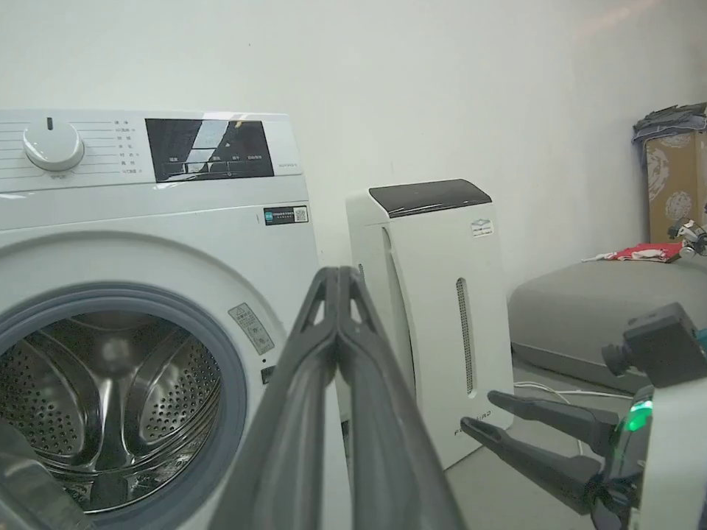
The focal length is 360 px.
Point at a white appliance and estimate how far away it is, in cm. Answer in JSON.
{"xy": [422, 229], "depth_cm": 82.3}
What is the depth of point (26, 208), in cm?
36.3
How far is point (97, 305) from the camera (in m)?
0.410
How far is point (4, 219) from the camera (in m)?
0.354
